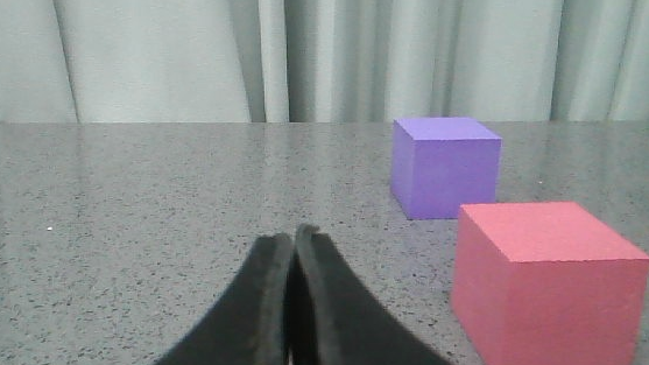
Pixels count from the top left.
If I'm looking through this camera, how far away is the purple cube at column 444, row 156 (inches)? 15.5 in.
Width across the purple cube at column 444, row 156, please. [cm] Looks like 8.0 cm.
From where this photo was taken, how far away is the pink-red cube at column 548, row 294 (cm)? Around 23.7 cm.
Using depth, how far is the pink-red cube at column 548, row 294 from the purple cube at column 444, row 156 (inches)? About 6.5 in, straight-line.
